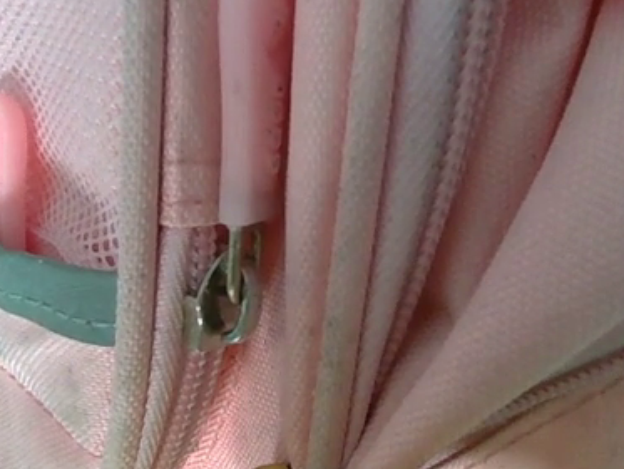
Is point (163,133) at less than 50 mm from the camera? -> No
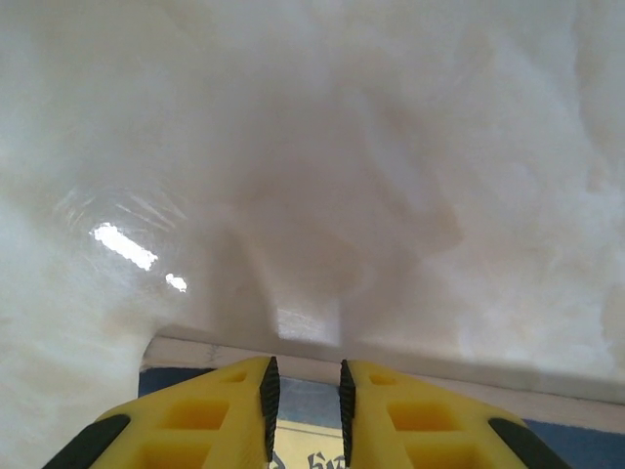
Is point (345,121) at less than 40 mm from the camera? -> No
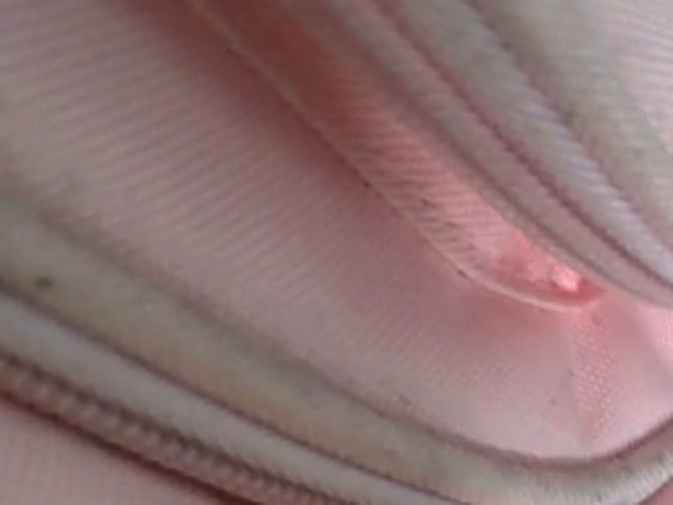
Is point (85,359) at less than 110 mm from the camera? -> Yes
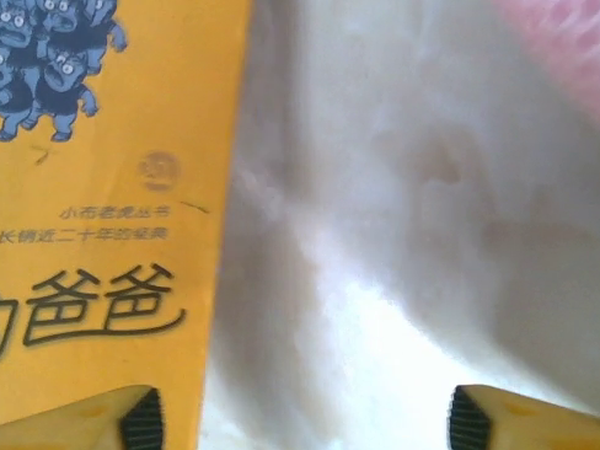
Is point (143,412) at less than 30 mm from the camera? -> No
